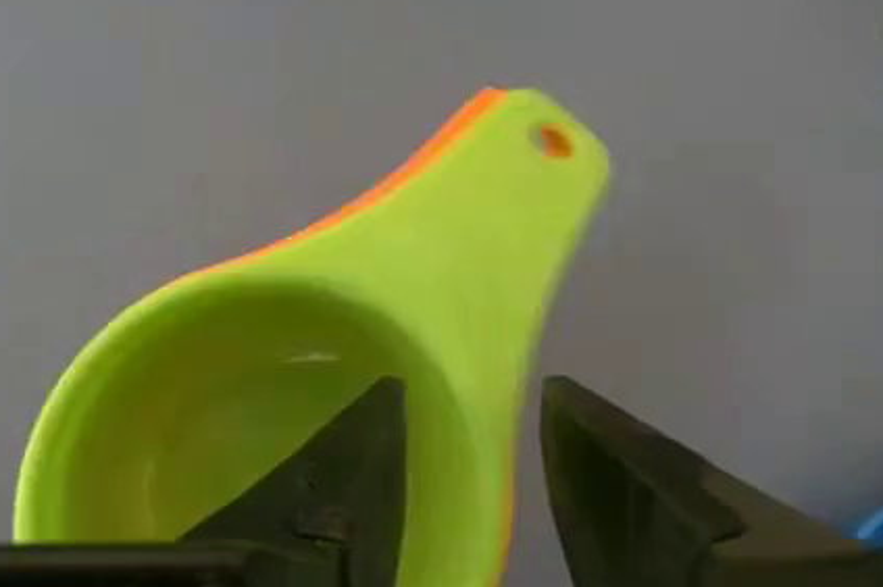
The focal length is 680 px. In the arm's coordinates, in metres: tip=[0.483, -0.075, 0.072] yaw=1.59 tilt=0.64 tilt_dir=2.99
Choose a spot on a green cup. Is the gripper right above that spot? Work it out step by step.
Green cup: at (263, 396)
Spot straight below the gripper: (472, 406)
Gap right in the image ~ -0.038 m
Gap up in the image ~ 0.005 m
Image right, in the arm's axes = (cos(yaw), sin(yaw)) = (cos(1.59), sin(1.59)) = (-0.019, 1.000)
Image up, in the arm's axes = (-sin(yaw), cos(yaw)) = (-1.000, -0.019)
Move = gap right * image right + gap up * image up = -0.038 * (-0.019, 1.000) + 0.005 * (-1.000, -0.019) = (-0.004, -0.038) m
Goal = tip + move = (0.483, -0.075) + (-0.004, -0.038) = (0.479, -0.113) m
Distance to move = sqrt((-0.004)**2 + (-0.038)**2) = 0.038 m
Lined up (within 0.02 m)? 0.038 >= 0.02, so no
